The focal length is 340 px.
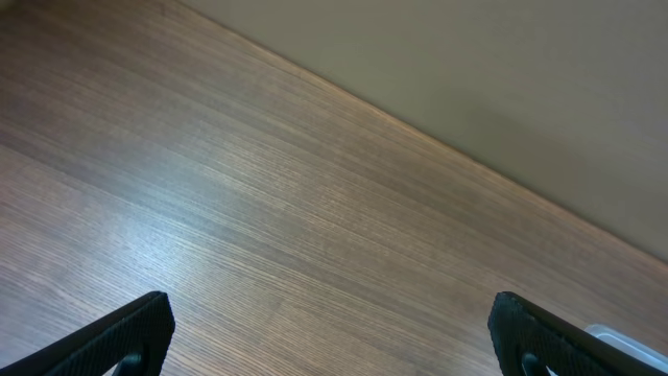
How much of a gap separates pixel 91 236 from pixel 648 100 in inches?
22.09

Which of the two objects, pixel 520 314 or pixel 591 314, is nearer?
pixel 520 314

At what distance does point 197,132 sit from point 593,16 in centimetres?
41.2

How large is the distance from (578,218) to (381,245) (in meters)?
0.304

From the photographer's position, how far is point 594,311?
0.434 m

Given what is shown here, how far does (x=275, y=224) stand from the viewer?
1.295 feet

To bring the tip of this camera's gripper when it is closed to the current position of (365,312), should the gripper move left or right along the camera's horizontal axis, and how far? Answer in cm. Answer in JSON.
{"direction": "right", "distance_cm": 3.6}

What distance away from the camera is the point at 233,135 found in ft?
1.395

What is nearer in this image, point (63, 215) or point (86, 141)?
point (63, 215)

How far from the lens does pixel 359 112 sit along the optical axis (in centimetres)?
47.4

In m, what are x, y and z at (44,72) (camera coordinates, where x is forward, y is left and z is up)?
(0.408, 0.353, 0.142)

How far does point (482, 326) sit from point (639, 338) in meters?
0.223

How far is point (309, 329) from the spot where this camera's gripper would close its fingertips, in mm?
290

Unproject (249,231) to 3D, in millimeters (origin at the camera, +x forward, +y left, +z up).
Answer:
(386, 97, -48)

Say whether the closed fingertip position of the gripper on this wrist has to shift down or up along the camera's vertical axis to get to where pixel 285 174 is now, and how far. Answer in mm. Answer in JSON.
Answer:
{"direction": "up", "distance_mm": 52}

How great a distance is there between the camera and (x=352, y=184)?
433 millimetres

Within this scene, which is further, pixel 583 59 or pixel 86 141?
pixel 86 141

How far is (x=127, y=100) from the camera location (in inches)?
16.33

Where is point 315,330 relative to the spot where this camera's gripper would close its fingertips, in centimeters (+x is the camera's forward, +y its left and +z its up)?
(26.6, 1.9, -11.7)

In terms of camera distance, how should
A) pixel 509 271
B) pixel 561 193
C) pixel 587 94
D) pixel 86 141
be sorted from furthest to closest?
1. pixel 561 193
2. pixel 509 271
3. pixel 86 141
4. pixel 587 94

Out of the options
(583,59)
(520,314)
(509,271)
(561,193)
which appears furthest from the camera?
(561,193)

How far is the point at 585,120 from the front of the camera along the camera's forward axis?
355 millimetres

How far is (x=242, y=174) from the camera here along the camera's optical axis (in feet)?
1.340

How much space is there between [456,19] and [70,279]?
1.509 ft

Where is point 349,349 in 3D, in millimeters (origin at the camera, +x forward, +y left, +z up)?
(361, -15, -171)

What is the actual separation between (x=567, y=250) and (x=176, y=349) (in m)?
0.496

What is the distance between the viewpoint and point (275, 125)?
441 mm
